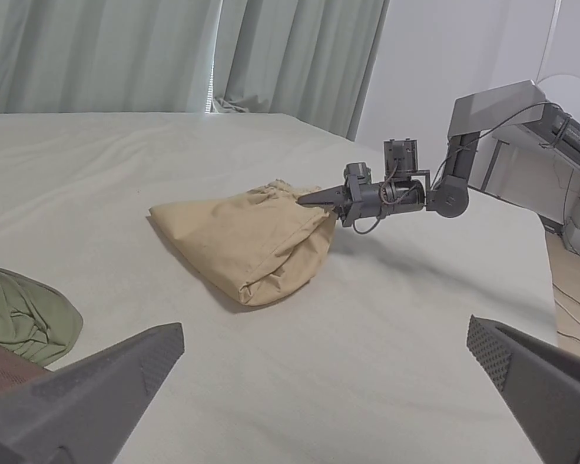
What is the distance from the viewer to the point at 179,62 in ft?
3.781

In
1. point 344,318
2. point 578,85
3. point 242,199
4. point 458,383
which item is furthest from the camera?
point 578,85

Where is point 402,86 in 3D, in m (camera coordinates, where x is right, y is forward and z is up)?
(0.824, 1.973, 1.055)

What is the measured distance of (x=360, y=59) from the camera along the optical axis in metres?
1.922

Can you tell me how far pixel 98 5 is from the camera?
79.6 cm

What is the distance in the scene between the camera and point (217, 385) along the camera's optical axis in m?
0.286

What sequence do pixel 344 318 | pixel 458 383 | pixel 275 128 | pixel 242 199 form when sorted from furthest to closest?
pixel 275 128, pixel 242 199, pixel 344 318, pixel 458 383

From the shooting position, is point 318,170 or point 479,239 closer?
point 479,239

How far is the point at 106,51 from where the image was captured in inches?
36.27

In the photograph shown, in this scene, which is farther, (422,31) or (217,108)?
(422,31)

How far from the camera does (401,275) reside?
506 mm

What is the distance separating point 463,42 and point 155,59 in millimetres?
1954

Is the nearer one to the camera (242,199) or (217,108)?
(242,199)

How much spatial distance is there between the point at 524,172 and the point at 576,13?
1504 millimetres

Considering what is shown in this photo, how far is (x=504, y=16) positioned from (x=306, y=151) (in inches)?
90.54

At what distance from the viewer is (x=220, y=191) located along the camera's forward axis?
64.0 cm

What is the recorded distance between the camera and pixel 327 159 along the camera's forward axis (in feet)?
3.461

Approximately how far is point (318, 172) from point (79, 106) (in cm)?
93.3

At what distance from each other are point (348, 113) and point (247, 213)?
1.940 metres

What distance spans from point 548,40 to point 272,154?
103.97 inches

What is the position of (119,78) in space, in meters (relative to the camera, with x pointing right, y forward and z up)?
(-0.685, 1.017, 0.570)

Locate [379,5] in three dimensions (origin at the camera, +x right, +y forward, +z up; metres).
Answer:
(0.630, 1.751, 1.620)

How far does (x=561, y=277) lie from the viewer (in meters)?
1.546
